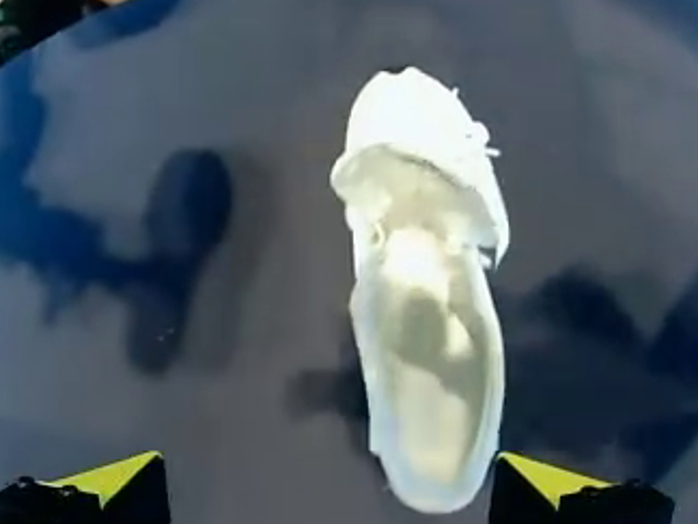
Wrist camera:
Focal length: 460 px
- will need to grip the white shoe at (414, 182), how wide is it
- 6.8 cm
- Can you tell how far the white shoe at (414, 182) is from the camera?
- 22.5 cm
